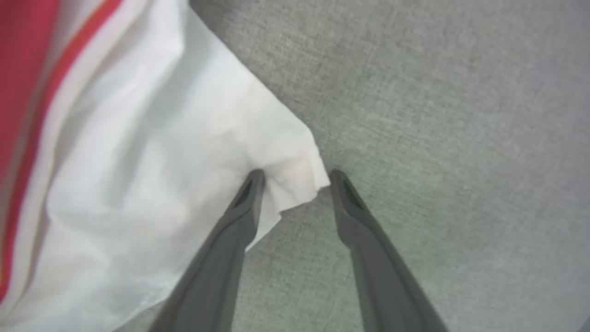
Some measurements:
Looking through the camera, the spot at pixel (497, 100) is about 0.086 meters away.
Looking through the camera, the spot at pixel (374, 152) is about 0.091 meters away.
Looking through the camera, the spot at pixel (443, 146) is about 0.089 meters away.
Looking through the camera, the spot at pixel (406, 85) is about 0.085 meters away.
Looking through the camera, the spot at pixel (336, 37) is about 0.082 meters away.
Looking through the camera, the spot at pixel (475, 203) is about 0.100 meters away.
